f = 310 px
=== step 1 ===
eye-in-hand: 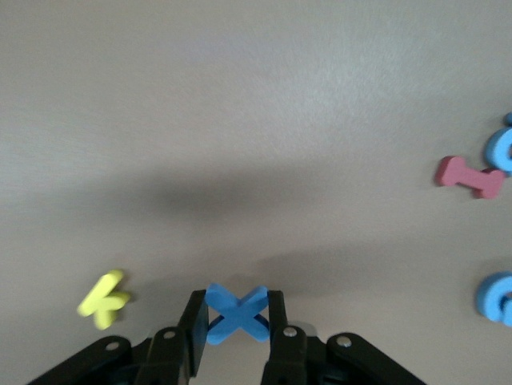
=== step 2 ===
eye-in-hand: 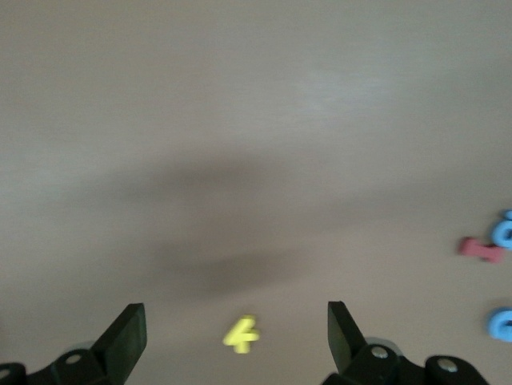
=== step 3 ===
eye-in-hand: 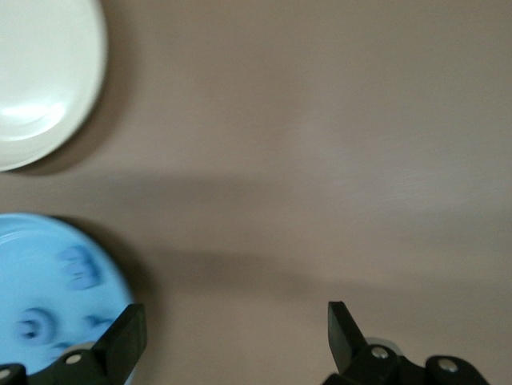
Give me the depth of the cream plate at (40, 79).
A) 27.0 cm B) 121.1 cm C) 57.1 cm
A
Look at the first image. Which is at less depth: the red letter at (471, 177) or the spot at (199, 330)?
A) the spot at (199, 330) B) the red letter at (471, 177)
A
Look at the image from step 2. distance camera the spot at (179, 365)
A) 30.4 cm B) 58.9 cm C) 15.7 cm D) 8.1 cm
A
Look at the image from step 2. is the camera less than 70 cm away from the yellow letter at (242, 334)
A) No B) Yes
B
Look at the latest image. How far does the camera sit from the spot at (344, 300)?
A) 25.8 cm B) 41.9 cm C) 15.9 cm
A
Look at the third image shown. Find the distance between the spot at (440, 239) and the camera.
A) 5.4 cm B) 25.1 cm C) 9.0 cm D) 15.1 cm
B
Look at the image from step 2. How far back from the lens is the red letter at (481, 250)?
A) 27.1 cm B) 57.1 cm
A
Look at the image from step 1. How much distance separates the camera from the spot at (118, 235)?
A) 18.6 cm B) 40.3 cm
A
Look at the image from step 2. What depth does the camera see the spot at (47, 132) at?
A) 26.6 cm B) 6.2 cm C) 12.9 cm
A
